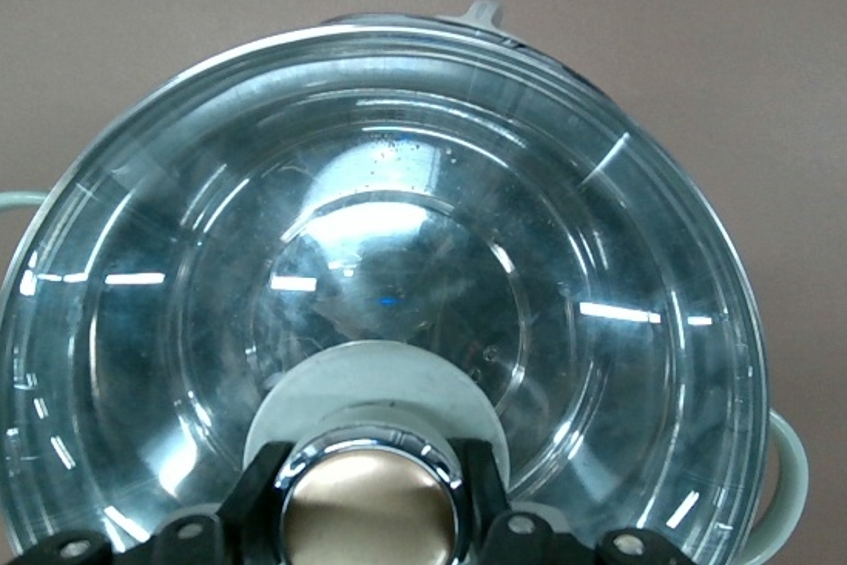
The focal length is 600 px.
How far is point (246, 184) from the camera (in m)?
0.193
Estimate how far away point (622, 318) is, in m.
0.201
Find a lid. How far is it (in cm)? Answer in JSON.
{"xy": [412, 179], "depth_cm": 19.7}
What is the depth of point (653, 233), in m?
0.189
